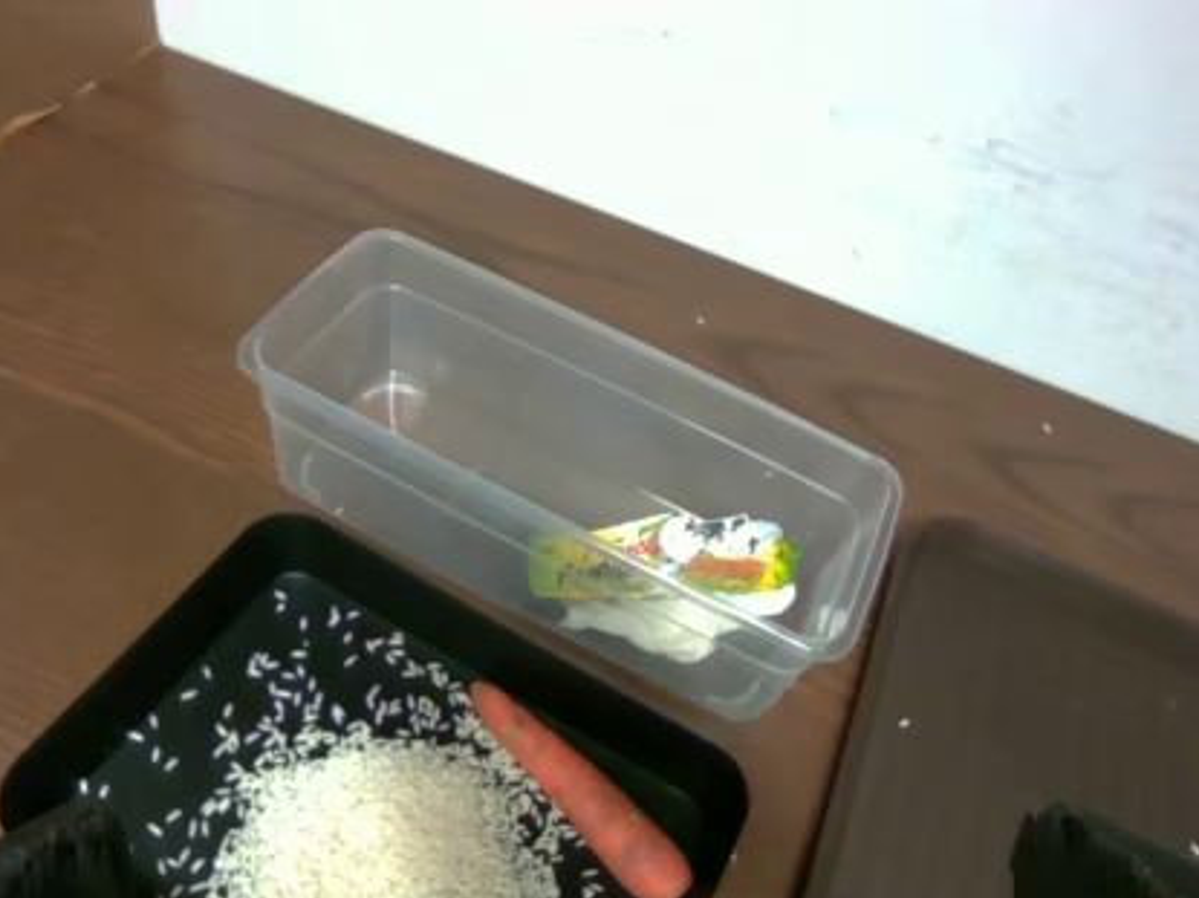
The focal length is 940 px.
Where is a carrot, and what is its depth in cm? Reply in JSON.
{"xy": [628, 841], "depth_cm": 40.9}
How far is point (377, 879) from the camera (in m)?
0.40
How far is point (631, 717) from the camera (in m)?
0.44
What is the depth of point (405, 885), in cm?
40.4
